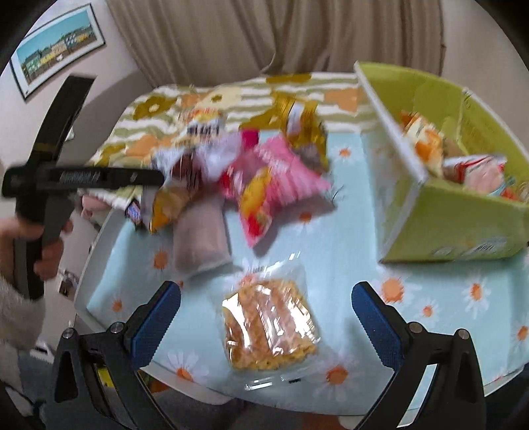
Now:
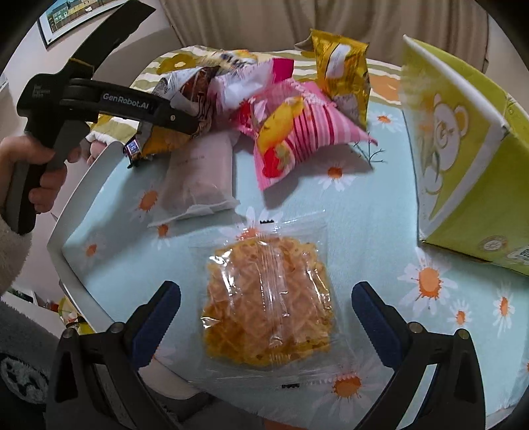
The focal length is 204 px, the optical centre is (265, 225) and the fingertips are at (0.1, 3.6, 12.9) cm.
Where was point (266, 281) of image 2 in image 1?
[264, 312]
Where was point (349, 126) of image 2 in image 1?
[309, 185]
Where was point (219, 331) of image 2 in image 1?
[238, 350]
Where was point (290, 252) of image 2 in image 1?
[278, 289]
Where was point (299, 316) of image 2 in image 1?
[290, 331]
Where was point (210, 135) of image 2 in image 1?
[201, 202]
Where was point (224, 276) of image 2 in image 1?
[235, 313]
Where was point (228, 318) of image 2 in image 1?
[243, 341]
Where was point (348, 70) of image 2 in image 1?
[305, 126]
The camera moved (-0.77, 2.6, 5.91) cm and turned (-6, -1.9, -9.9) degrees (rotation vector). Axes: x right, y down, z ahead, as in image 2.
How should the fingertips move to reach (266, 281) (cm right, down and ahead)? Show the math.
Match in image 1: (264, 312)
Lens distortion: small
Corrected for the turn = (264, 312) rotated by (6, 1.9, 9.9) degrees = (258, 287)
Disparity in x = 258 - 266 = -8 px, too small to triangulate
Depth ≈ 12.9 cm
Right of the camera = (x - centre x) · depth / focal length = (266 - 265) · 12.9 / 204 = 0.1 cm
Down from the camera = (y - centre y) · depth / focal length = (281 - 225) · 12.9 / 204 = 3.5 cm
Offset = (right, down, depth) - fingertips = (0.1, 3.5, 12.9) - (0.1, 3.6, 12.9) = (0.0, -0.1, 0.0) cm
Between the fingers? yes
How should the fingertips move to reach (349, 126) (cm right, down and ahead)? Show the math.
Match in image 1: (309, 185)
Lens distortion: too large to triangulate
Depth ≈ 14.4 cm
Right of the camera ≈ 7.0 cm
Down from the camera ≈ -8.2 cm
Offset = (right, down, depth) - fingertips = (7.0, -8.2, 14.4) - (0.1, 3.6, 12.9) = (6.9, -11.8, 1.5) cm
Between the fingers? no
